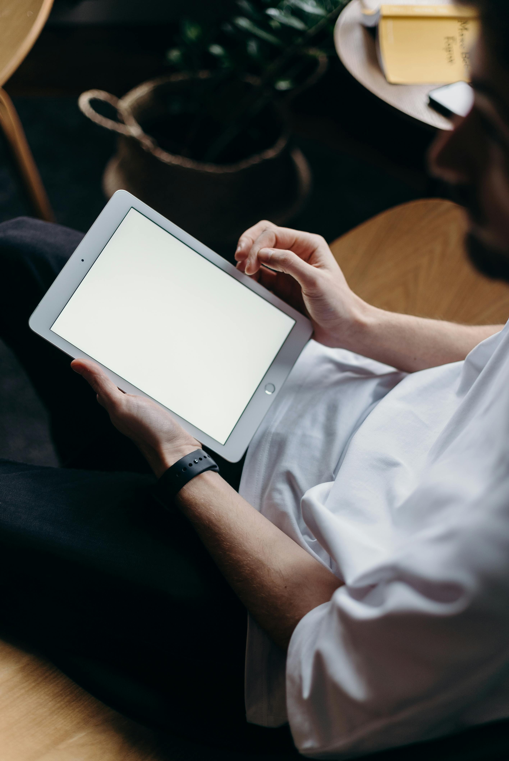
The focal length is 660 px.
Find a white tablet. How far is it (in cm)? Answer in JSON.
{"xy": [174, 325], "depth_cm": 57.6}
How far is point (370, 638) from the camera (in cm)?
40.9
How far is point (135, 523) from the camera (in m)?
0.523
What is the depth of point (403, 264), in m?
0.703
